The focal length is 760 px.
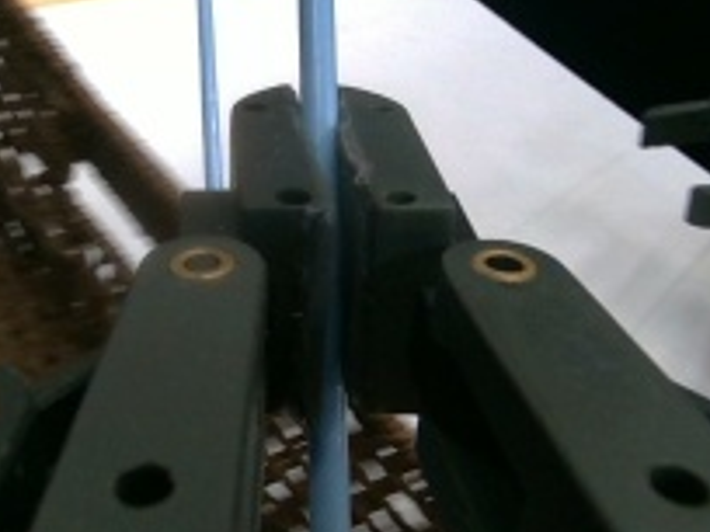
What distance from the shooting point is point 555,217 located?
53.5 centimetres

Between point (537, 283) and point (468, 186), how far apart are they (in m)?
0.446

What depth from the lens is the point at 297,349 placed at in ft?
0.299

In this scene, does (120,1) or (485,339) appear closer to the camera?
(485,339)

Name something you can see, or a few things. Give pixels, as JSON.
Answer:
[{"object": "wire", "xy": [318, 64]}]

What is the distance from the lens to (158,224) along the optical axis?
0.253 m

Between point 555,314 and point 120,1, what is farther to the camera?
point 120,1

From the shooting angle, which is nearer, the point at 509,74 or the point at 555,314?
the point at 555,314

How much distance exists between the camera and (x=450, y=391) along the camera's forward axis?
0.085 m

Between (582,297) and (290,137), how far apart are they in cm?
4.5

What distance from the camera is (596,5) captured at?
124.6 centimetres

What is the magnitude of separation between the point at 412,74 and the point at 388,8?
0.092 metres

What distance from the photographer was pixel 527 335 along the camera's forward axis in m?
0.072

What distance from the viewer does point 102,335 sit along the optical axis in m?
0.301

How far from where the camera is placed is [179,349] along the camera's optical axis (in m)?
0.065

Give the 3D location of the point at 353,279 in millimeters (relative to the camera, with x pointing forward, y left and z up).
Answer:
(94, 1, -2)

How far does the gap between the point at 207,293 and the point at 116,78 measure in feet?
1.347

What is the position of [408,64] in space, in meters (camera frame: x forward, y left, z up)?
(0.594, -0.041, 0.159)
